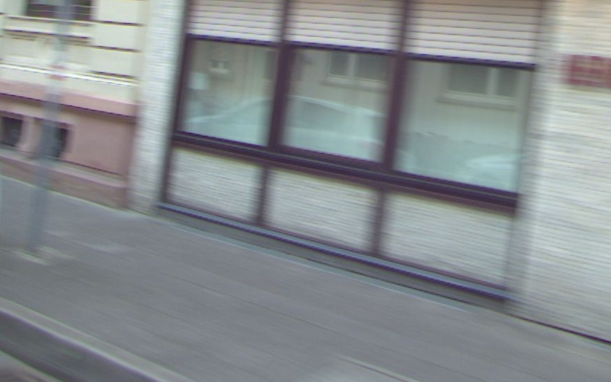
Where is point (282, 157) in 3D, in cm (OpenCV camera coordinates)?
(-20, -29, 657)

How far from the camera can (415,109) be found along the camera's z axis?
20.7ft

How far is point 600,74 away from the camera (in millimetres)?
4866

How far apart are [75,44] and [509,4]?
486 centimetres

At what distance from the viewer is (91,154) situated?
25.7ft

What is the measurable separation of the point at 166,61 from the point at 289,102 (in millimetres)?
1464

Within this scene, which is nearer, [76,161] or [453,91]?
[453,91]

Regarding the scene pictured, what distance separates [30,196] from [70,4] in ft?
7.57

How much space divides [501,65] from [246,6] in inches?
101

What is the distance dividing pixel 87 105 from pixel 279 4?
246 cm

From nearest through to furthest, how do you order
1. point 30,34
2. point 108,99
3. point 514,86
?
point 514,86
point 108,99
point 30,34

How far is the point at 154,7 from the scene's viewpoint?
292 inches

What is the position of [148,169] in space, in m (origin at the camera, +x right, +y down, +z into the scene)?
(-1.56, -0.22, 7.44)

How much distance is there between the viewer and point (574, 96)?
16.4 feet

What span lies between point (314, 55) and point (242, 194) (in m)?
1.44

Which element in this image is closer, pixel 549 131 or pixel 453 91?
pixel 549 131

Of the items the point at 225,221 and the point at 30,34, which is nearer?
the point at 225,221

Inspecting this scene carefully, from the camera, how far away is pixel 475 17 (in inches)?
217

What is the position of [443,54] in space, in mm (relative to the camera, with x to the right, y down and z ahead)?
(1092, -1033, 5667)

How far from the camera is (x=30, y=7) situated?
354 inches

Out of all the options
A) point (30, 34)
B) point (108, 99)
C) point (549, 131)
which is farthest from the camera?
point (30, 34)

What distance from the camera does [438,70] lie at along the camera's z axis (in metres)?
6.18

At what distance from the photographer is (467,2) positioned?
5547mm
